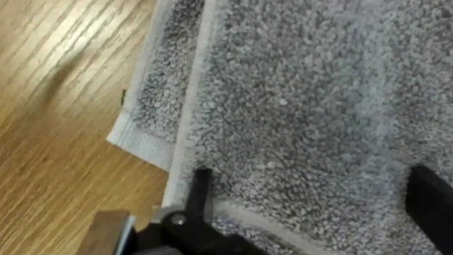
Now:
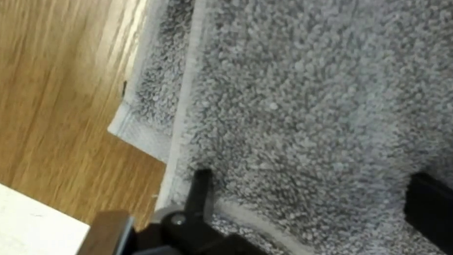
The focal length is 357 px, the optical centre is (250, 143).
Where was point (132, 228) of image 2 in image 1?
on the gripper
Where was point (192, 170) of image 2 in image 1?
moved
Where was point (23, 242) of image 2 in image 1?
out of view
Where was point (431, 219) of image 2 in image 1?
on the gripper
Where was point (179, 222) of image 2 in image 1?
on the gripper
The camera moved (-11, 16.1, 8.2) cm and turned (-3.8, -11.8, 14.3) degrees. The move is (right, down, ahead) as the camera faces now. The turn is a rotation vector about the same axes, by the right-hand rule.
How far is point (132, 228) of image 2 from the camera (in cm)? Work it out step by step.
In image 1: it moves with the camera, so can't triangulate
Depth ≈ 10.8 cm
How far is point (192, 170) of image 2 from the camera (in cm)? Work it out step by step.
In image 1: it moved, so can't triangulate
Depth ≈ 15.9 cm
